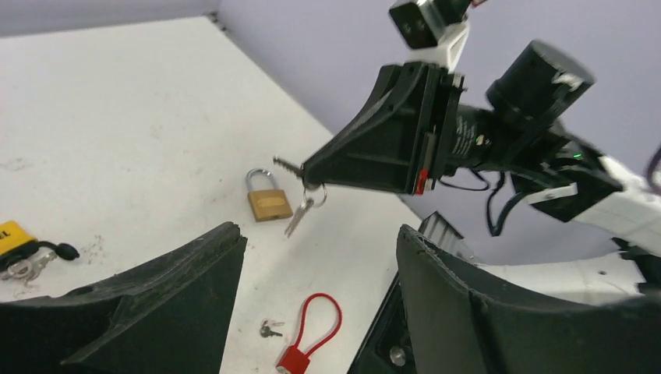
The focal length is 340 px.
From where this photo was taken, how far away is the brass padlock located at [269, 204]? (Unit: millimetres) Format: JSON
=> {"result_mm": 551}
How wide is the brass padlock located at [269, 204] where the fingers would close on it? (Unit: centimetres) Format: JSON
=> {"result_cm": 6}
